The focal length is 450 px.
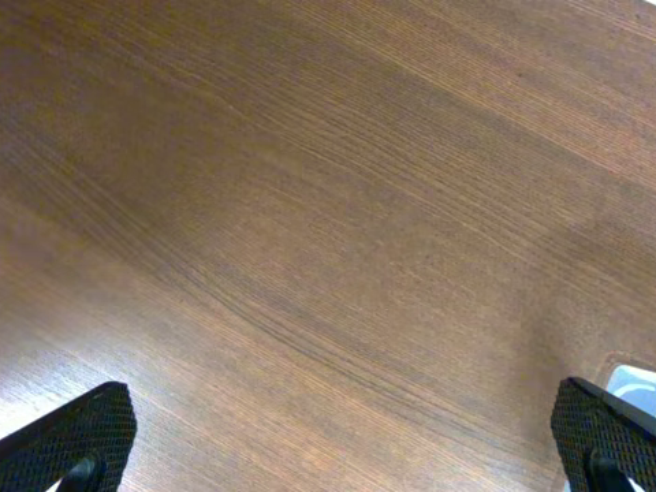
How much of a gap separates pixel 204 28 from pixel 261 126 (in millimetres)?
114

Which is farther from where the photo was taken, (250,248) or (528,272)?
(250,248)

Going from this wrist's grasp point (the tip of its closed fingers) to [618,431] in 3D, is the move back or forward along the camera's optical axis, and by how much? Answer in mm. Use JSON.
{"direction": "back", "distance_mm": 24}

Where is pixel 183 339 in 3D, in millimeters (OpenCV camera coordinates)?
(-132, 86, 415)

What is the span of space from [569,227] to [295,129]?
0.259 meters

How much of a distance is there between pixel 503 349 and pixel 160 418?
316 millimetres

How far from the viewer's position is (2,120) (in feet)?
1.483

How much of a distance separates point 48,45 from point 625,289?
588 millimetres

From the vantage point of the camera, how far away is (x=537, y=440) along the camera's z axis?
0.369 metres

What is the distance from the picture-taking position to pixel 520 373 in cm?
37.4

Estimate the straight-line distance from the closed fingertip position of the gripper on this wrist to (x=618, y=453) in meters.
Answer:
0.051

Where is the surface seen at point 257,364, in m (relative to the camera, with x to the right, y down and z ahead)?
(-0.063, 0.107, 0.405)

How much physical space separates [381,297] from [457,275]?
6.9cm

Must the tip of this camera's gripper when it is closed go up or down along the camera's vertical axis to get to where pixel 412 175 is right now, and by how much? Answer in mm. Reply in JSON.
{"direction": "up", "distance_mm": 97}

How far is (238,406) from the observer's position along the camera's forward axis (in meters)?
0.405

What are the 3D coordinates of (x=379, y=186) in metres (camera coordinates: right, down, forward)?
(0.047, -0.054, 0.399)

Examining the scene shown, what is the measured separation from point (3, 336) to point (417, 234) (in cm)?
40.8

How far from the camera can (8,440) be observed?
0.229 feet

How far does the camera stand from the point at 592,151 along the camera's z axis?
1.233 ft

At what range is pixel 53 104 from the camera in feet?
1.463

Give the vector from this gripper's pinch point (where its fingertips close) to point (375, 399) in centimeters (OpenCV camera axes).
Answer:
(3.9, 10.2, 29.4)

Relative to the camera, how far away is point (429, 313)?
387mm

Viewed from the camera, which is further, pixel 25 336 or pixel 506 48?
pixel 25 336

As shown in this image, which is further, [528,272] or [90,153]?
[90,153]

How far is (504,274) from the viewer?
380 mm
